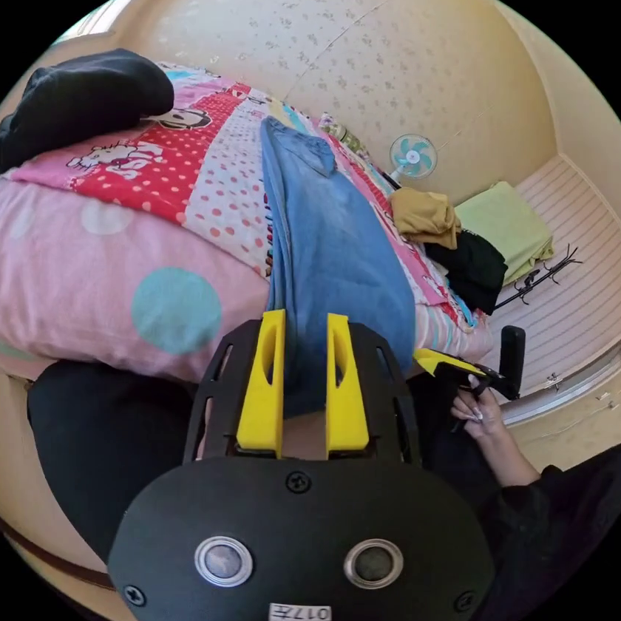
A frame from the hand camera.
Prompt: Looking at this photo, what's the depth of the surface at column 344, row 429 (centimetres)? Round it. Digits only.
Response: 6

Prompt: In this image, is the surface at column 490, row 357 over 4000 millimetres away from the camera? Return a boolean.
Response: false

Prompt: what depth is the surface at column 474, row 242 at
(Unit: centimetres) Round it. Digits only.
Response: 81

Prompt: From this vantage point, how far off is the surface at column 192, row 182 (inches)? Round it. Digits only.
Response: 8

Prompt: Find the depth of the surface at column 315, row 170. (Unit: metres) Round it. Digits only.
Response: 0.43

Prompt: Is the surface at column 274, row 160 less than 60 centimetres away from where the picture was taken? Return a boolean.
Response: true

